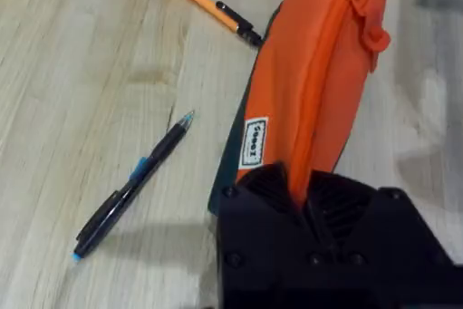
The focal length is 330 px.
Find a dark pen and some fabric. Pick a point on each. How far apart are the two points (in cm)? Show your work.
Dark pen: pixel (135, 184), depth ≈ 26.1 cm
Fabric: pixel (314, 91), depth ≈ 19.1 cm
Difference across the image ≈ 13.5 cm
Depth difference = 26.1 - 19.1 = 7.0 cm
Straight-line distance = √(difference across the image² + depth difference²) = √(13.5² + 7.0²) = 15.2 cm
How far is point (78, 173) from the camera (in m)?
0.273
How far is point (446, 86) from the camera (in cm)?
29.3
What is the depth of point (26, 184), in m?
0.271
